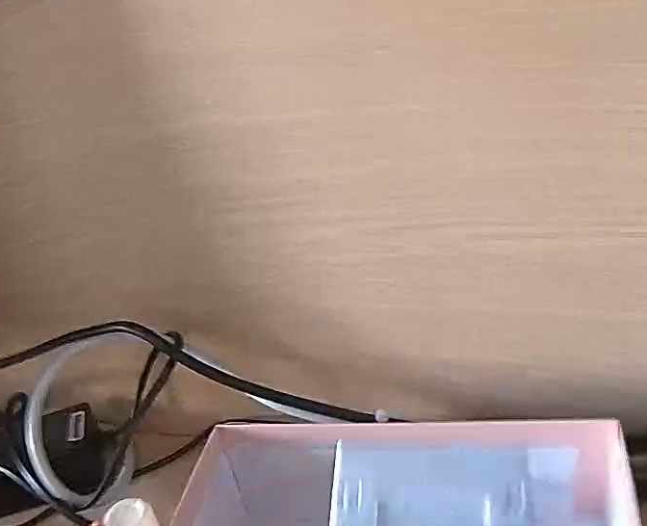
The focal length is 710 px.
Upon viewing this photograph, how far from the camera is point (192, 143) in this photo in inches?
13.92

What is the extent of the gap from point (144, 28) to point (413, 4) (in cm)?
13.0

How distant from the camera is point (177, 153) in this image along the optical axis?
1.176 feet

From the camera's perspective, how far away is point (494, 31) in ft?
0.95

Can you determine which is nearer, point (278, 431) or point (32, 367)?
point (278, 431)

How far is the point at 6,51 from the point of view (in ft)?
1.18

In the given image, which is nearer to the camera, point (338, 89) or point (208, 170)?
point (338, 89)

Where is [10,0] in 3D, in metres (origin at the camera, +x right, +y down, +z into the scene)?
(-0.170, -0.146, 0.345)

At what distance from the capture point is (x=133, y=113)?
14.00 inches

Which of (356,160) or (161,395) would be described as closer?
(356,160)

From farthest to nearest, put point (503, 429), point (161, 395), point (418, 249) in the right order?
point (161, 395) > point (418, 249) > point (503, 429)

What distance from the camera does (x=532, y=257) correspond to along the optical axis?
0.33 m

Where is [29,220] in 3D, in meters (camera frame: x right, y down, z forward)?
(-0.175, -0.031, 0.404)

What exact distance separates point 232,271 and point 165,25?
0.13 metres

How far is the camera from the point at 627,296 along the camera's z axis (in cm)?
32.2

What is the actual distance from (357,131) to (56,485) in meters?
0.24

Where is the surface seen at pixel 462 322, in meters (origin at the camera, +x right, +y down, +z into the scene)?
(0.069, 0.029, 0.354)

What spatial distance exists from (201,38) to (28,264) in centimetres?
18.3

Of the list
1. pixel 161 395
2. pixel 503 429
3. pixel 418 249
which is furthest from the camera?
pixel 161 395

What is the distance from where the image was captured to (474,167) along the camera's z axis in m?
0.32

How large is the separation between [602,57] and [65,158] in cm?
27.5

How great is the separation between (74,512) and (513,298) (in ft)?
0.85

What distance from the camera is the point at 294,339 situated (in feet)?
1.27
